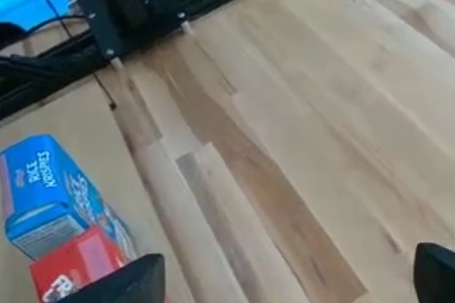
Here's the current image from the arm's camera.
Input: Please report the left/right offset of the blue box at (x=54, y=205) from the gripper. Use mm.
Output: left: 123
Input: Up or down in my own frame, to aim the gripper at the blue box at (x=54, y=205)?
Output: down
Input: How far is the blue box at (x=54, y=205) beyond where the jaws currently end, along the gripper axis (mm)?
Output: 149
